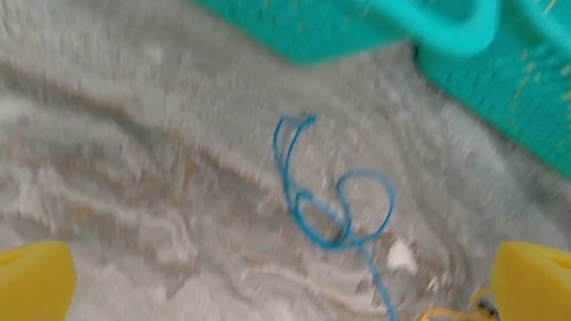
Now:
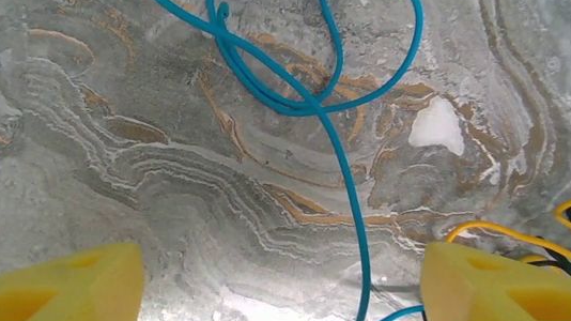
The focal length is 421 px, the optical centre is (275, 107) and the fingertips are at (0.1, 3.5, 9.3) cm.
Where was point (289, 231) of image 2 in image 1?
out of view
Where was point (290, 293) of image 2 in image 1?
out of view
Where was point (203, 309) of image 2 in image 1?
out of view
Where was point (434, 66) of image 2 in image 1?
[394, 221]
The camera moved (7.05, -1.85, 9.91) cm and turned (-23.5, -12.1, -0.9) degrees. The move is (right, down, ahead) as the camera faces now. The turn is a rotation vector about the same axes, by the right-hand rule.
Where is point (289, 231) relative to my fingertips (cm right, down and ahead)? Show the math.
Match in image 1: out of view, so can't triangulate
Depth ≈ 12.3 cm
Right of the camera = (x - centre x) * depth / focal length = (289 - 275) * 12.3 / 421 = 0.4 cm
Down from the camera = (y - centre y) * depth / focal length = (231 - 107) * 12.3 / 421 = 3.6 cm
From the fingertips = (right, down, depth) - fingertips = (0.4, 3.6, 12.3) - (0.1, 3.5, 9.3) = (0.3, 0.1, 3.0) cm
Would closing now pinch that exact spot? no
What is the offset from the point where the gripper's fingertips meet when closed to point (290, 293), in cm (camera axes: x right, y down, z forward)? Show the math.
Match in image 1: out of view, so can't triangulate
Depth ≈ 12.4 cm
Right of the camera = (x - centre x) * depth / focal length = (290 - 275) * 12.4 / 421 = 0.4 cm
Down from the camera = (y - centre y) * depth / focal length = (293 - 107) * 12.4 / 421 = 5.5 cm
From the fingertips = (right, down, depth) - fingertips = (0.4, 5.5, 12.4) - (0.1, 3.5, 9.3) = (0.3, 2.0, 3.1) cm
Would closing now pinch that exact spot? no
